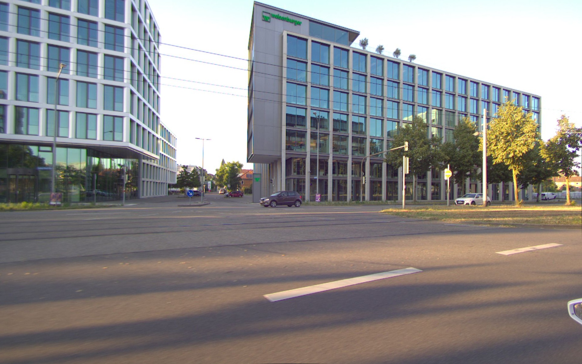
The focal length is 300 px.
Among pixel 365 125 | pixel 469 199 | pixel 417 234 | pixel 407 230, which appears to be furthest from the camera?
pixel 365 125

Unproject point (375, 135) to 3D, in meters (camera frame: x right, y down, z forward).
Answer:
(14.31, -8.22, 52.15)

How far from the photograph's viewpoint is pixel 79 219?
1130 centimetres

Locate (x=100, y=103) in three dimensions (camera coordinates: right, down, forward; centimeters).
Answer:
(-2234, -893, 3458)

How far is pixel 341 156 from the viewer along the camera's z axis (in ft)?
161

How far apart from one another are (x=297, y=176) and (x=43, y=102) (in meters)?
32.5

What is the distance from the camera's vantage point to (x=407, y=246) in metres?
7.25

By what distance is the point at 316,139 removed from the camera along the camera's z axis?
36172 millimetres

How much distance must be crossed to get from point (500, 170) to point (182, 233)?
181ft

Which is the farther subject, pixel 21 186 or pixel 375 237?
pixel 21 186

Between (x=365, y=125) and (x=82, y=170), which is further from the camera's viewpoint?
(x=365, y=125)

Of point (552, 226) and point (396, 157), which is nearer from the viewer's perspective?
point (552, 226)

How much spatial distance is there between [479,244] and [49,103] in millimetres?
41141

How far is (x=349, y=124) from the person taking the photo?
163ft

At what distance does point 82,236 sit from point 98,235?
366 millimetres

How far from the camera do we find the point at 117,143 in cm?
3542

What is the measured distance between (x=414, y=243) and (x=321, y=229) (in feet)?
9.48

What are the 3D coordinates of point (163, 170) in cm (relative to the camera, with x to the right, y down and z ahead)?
(-3386, -346, 7817)

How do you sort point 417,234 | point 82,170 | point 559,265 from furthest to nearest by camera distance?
1. point 82,170
2. point 417,234
3. point 559,265

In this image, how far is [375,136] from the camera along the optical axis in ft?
171

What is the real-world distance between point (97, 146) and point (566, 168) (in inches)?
2255

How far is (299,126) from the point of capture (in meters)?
45.8

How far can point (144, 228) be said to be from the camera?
9.09 meters
